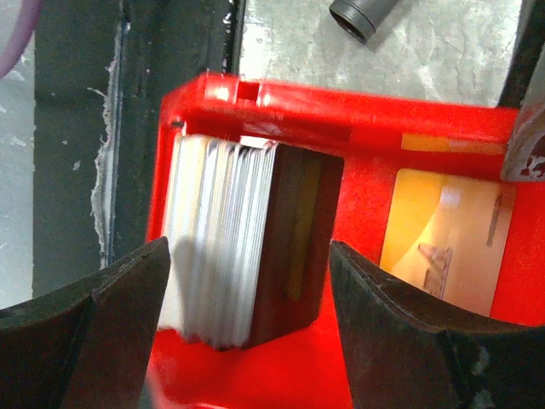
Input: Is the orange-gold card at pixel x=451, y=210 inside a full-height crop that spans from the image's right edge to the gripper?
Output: yes
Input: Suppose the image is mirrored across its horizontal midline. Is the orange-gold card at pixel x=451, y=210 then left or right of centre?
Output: right
